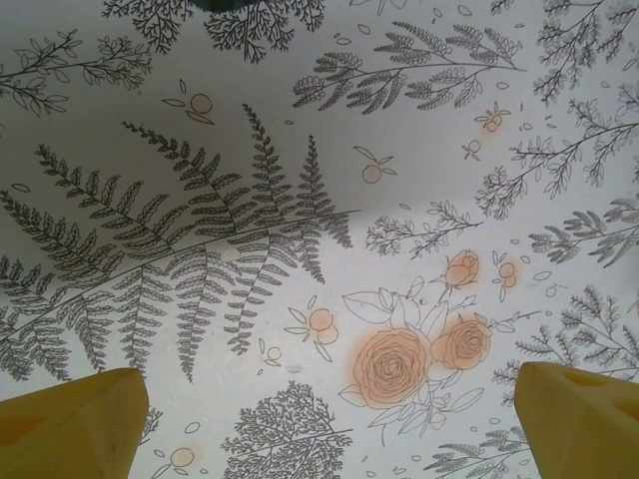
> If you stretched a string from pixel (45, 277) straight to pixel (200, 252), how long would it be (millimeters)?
54
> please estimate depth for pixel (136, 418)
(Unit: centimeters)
9.0
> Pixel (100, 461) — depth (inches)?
3.0
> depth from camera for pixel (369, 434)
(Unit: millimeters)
186
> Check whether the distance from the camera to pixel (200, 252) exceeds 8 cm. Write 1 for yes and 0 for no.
1
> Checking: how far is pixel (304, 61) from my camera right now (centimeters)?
15.2
